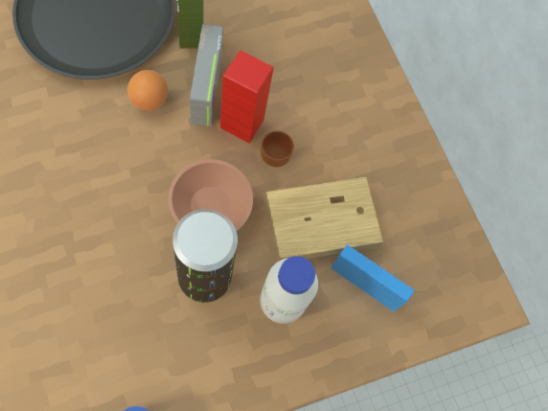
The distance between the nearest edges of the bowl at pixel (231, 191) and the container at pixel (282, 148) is 3.4 centimeters.
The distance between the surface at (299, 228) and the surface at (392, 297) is 11.0 centimeters.
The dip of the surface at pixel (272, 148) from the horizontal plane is 0°.
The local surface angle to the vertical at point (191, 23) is 0°.
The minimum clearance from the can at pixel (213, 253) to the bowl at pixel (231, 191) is 0.5 centimeters.
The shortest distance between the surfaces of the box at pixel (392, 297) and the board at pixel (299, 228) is 0.4 centimeters.
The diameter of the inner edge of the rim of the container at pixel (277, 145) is 3.1 centimeters.
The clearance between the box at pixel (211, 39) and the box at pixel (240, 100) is 1.0 centimeters.
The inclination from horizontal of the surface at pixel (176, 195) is 49°.
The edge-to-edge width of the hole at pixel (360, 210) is 0.8 centimeters.
